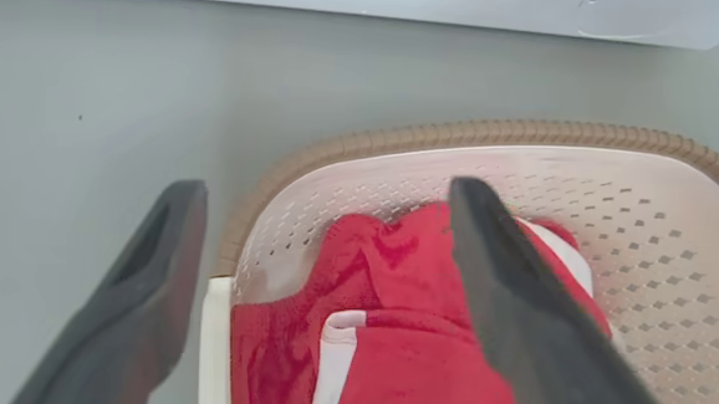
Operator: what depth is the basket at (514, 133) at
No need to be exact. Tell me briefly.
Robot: Relative to the camera, the basket at (514, 133) sits at a depth of 28 centimeters.
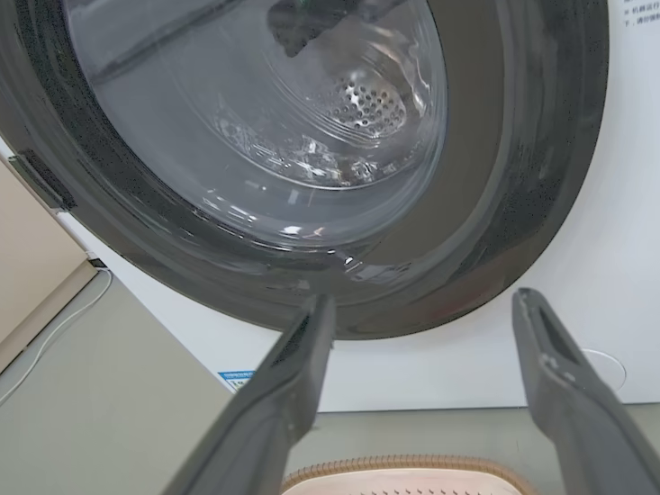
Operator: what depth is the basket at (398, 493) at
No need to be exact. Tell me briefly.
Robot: Relative to the camera, the basket at (398, 493) sits at a depth of 39 centimeters.
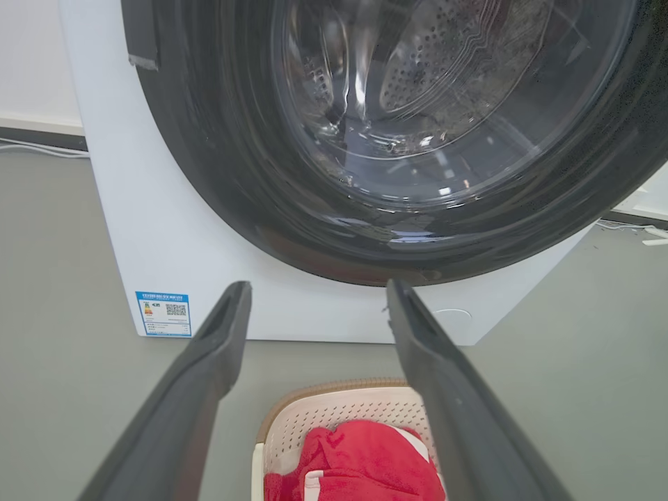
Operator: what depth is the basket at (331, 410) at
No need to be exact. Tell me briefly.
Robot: Relative to the camera, the basket at (331, 410) sits at a depth of 42 centimeters.
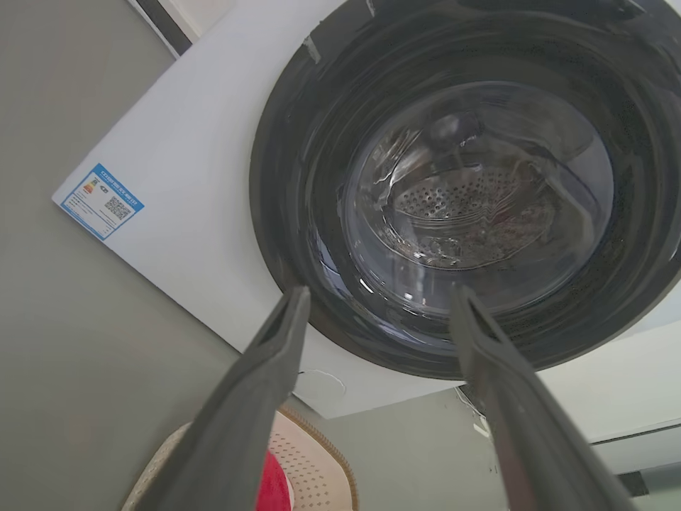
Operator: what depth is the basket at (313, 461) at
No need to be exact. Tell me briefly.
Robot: Relative to the camera, the basket at (313, 461) sits at a depth of 52 centimeters.
